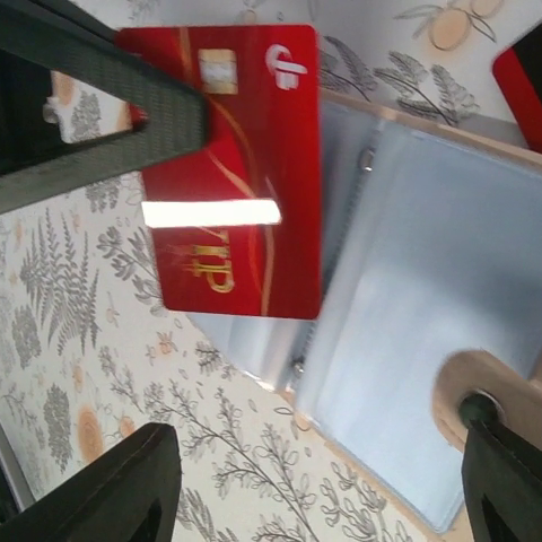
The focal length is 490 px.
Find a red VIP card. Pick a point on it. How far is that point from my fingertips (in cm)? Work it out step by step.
Where the fingertips would meet: at (326, 447), depth ≈ 9.5 cm
Red VIP card: at (236, 270), depth ≈ 15.2 cm
Forward = object depth − fingertip depth = 15.2 − 9.5 = 5.7 cm
Right of the fingertips ≈ -2.7 cm
Down from the fingertips ≈ -3.5 cm
Straight-line distance = √(forward² + right² + down²) = √(5.7² + (-2.7)² + (-3.5)²) = 7.2 cm
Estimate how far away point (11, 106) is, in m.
0.139
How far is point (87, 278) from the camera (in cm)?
30.1
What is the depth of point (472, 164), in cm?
11.5
